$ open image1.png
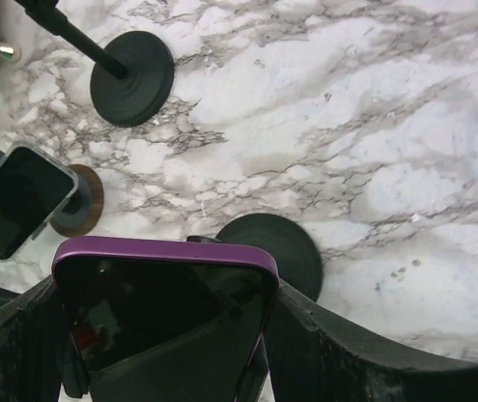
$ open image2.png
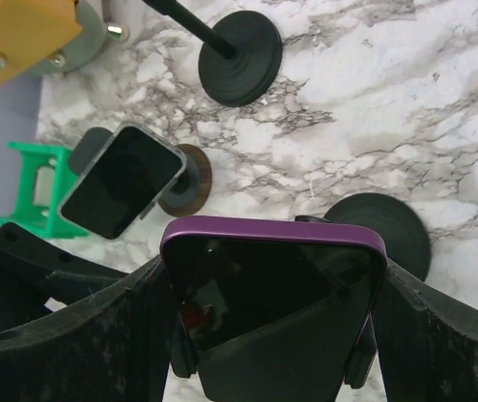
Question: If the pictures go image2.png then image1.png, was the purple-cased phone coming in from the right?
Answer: yes

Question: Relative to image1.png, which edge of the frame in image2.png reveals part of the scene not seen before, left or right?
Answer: left

